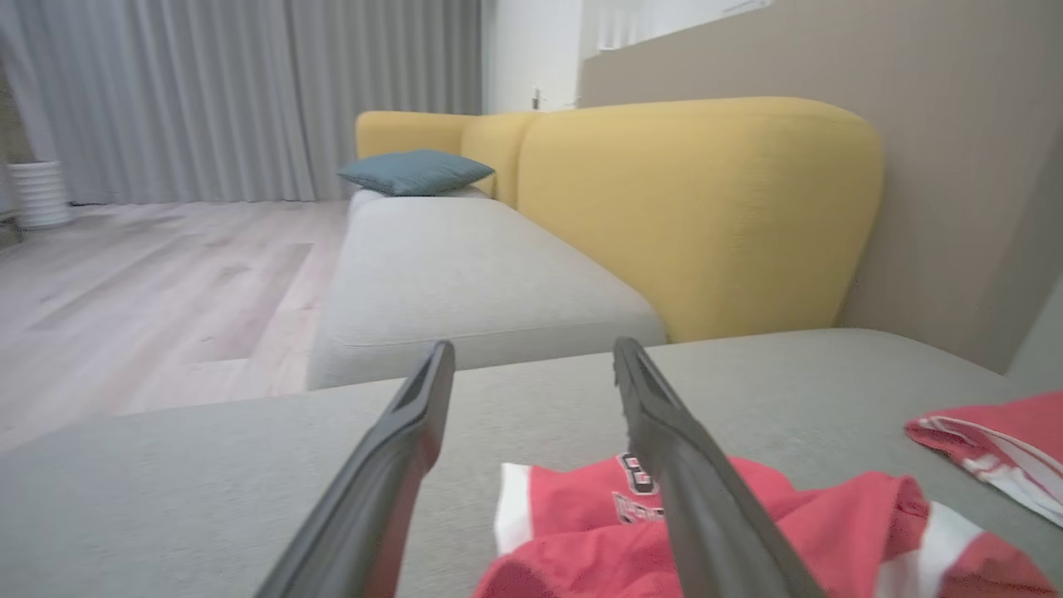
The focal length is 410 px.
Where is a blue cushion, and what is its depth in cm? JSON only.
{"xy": [416, 169], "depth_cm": 156.8}
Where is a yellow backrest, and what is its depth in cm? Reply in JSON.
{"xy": [698, 208], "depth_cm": 65.2}
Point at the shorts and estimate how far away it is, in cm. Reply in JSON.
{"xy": [565, 516], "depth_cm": 20.3}
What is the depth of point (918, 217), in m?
0.62
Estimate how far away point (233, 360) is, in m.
1.08
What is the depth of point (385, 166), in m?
1.60
